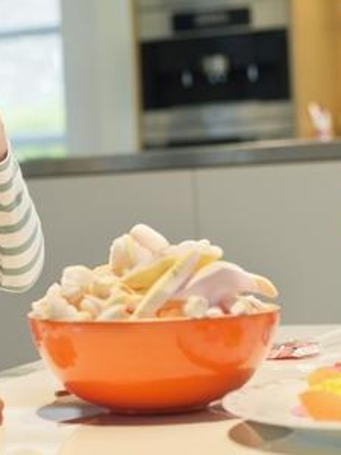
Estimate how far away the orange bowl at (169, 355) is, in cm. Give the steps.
Edge pixels: (28, 325), (280, 317)
Real size ≈ 18.2 cm
Apparent size = √((280 − 28)² + (325 − 317)²) = 252 px
Focal length ≈ 1180 px
Distance from the camera = focal length × real size / apparent size = 1180 × 18.2 / 252 = 85.2 cm
